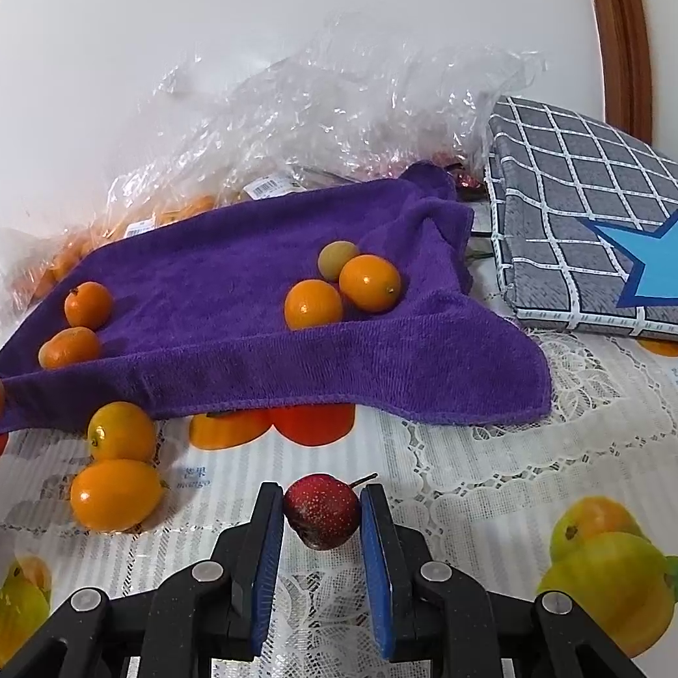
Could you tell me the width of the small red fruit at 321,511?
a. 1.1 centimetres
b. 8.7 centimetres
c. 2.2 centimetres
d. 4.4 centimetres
c.
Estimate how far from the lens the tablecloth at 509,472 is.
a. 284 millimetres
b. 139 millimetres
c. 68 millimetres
b.
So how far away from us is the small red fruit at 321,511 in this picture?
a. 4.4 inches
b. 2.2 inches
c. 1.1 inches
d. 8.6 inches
a.
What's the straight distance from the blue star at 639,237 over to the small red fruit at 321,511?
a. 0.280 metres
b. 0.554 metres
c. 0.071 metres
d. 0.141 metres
a.
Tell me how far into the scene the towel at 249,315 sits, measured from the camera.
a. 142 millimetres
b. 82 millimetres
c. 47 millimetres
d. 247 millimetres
d.
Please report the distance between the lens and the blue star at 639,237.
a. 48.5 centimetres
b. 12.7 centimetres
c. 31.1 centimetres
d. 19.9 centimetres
d.
